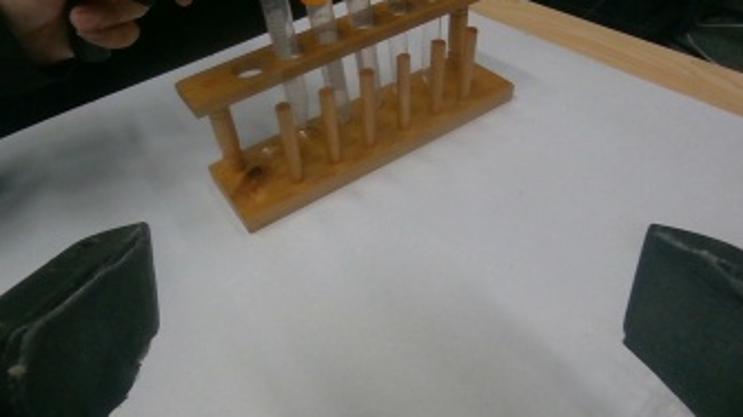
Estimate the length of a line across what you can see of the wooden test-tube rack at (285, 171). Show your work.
Physical span ~ 19.4 cm
Edge pixels: (222, 153), (474, 48)
Apparent span = sqrt((474 - 222)**2 + (153 - 48)**2) = 273 px
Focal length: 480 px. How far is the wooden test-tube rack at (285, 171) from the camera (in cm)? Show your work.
Distance from the camera = focal length * physical span / apparent span = 480 * 19.4 / 273 = 34.1 cm
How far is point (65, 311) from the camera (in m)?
0.062
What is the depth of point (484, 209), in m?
0.314
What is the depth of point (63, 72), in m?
0.317
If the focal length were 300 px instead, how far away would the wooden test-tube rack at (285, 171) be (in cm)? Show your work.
Distance from the camera = focal length * physical span / apparent span = 300 * 19.4 / 273 = 21.3 cm
